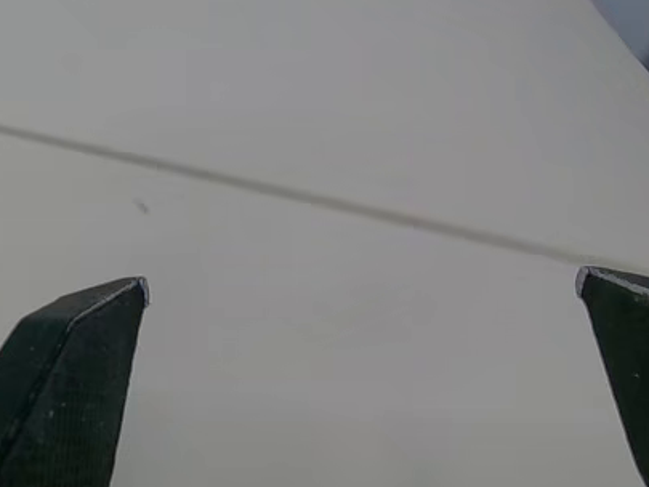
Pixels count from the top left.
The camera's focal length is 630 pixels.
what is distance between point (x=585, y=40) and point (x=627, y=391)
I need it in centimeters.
41.9

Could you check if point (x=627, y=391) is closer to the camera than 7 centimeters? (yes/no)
no

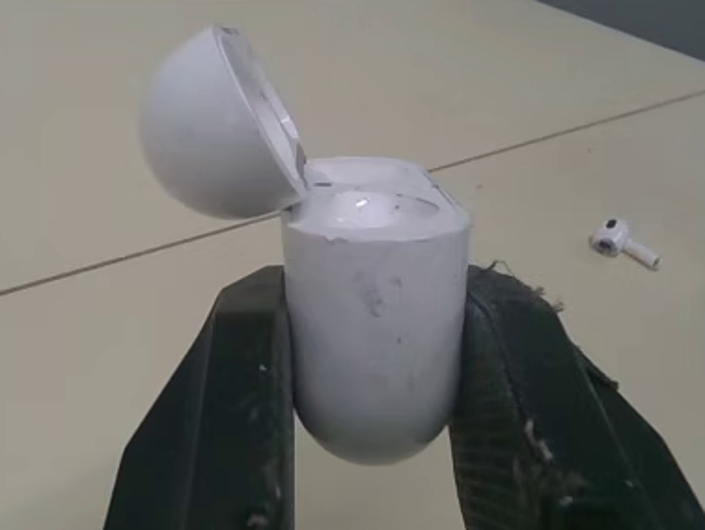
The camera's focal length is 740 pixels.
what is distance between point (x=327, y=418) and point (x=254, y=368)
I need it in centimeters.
1.4

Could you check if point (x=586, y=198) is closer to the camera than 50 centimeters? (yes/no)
yes

